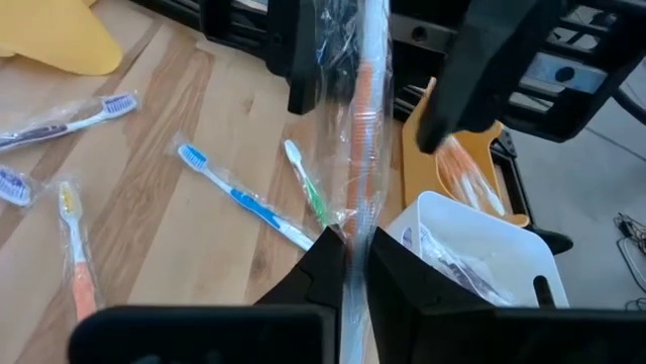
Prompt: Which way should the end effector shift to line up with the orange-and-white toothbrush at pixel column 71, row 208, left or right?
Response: left

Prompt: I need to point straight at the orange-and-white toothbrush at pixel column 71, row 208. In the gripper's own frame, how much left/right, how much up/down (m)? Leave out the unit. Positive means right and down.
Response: (-0.214, 0.056)

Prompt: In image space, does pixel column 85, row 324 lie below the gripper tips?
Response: yes

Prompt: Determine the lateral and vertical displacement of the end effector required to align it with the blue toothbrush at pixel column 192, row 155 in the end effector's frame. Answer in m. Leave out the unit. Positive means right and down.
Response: (-0.139, 0.031)

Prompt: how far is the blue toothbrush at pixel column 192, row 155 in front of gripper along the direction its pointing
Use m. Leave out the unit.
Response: 0.214

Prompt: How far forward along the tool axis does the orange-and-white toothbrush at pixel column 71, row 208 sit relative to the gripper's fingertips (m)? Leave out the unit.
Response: 0.143

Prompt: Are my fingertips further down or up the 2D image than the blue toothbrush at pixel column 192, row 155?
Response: down

